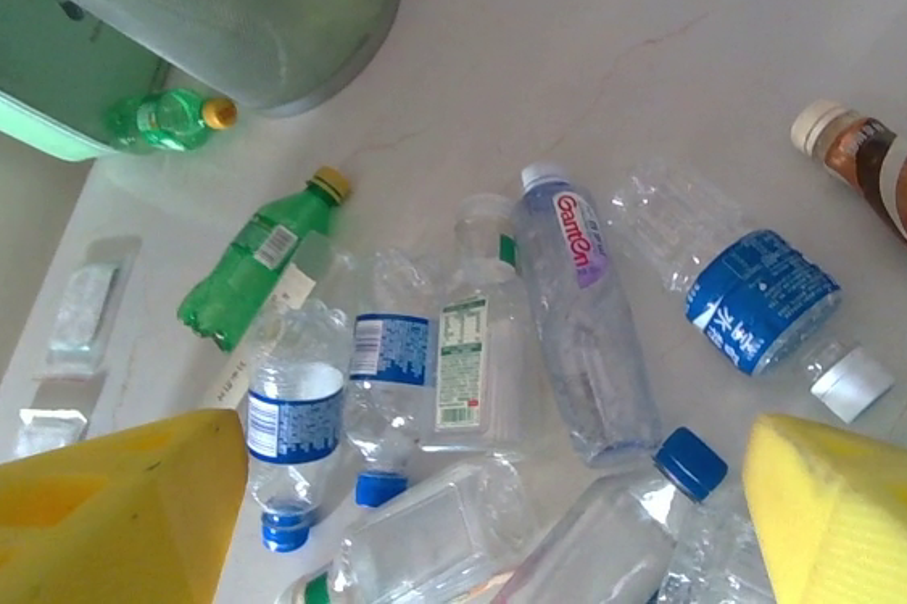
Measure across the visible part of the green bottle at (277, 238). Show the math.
Actual size ≈ 16.1 cm
Opposite edges: (200, 334), (335, 169)
Size in the image = √((335 - 200)² + (334 - 169)²) = 213 px
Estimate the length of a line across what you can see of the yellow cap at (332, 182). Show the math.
Actual size ≈ 3.1 cm
Opposite edges: (318, 171), (348, 195)
Size in the image = √((348 - 318)² + (195 - 171)²) = 38 px
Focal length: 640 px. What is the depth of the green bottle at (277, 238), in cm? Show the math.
Distance = focal length · actual size / size in the image = 640 · 16.1 / 213 = 48.4 cm
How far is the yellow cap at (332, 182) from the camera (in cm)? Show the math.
Distance = focal length · actual size / size in the image = 640 · 3.1 / 38 = 52.2 cm
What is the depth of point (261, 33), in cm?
51.1
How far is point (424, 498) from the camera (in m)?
0.329
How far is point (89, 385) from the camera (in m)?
0.581
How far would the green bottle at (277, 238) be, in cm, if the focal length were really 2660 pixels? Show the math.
Distance = focal length · actual size / size in the image = 2660 · 16.1 / 213 = 201.1 cm
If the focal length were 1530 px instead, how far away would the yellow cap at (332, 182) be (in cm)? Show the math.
Distance = focal length · actual size / size in the image = 1530 · 3.1 / 38 = 124.8 cm
